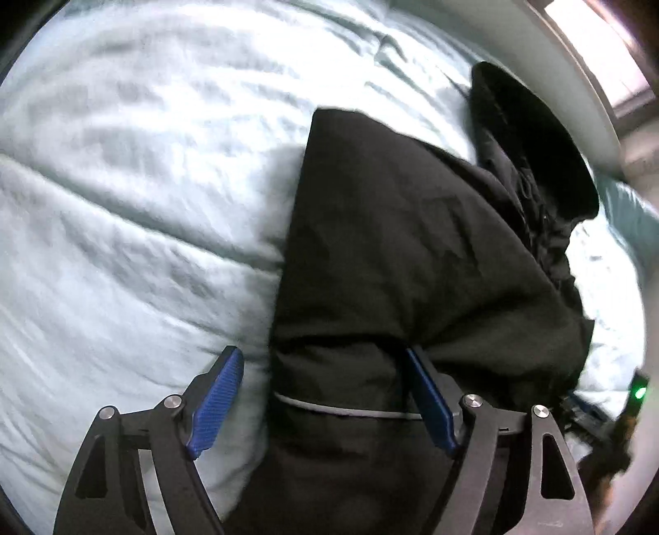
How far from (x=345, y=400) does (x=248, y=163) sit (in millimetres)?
139

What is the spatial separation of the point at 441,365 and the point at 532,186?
0.24 m

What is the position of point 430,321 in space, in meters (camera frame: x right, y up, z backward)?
(0.052, -0.021, -0.118)

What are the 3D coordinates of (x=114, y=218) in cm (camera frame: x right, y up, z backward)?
(-11.9, 3.5, -10.4)

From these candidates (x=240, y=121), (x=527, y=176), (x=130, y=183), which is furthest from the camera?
(x=527, y=176)

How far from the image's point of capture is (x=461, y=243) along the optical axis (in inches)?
4.64

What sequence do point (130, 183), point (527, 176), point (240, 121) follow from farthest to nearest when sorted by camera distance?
point (527, 176) → point (240, 121) → point (130, 183)

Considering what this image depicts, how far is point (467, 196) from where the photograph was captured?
12.1cm

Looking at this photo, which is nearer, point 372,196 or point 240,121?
point 372,196

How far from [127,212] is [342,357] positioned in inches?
5.41

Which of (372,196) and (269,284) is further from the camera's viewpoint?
(269,284)

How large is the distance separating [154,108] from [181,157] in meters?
0.06

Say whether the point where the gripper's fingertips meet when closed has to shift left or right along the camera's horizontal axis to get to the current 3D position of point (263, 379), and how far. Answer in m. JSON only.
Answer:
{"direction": "left", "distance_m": 0.032}

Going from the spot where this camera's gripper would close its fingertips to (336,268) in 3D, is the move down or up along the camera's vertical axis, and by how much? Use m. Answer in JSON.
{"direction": "up", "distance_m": 0.039}

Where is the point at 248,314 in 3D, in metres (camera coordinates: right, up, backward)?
(-0.041, -0.018, -0.129)

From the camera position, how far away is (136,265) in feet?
0.35

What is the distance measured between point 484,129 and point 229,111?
256 mm

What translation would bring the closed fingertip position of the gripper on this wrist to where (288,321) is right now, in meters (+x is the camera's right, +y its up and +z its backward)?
(-0.015, 0.017, 0.024)

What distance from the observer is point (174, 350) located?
11.1 cm

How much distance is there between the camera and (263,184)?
140mm

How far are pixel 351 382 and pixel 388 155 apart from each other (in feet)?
0.36

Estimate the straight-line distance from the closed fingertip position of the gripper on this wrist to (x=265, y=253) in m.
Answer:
0.06

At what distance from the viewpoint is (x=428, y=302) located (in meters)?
0.12

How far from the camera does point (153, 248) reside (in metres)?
0.11

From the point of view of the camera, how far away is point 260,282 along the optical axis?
133mm

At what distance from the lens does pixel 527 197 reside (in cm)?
19.4
